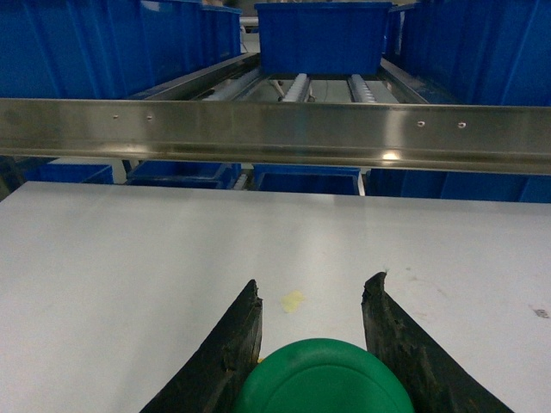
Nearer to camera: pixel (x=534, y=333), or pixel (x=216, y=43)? pixel (x=534, y=333)
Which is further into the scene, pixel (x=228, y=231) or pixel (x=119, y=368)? pixel (x=228, y=231)
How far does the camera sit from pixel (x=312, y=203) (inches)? about 23.8 in
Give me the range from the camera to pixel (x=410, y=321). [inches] about 3.1 in
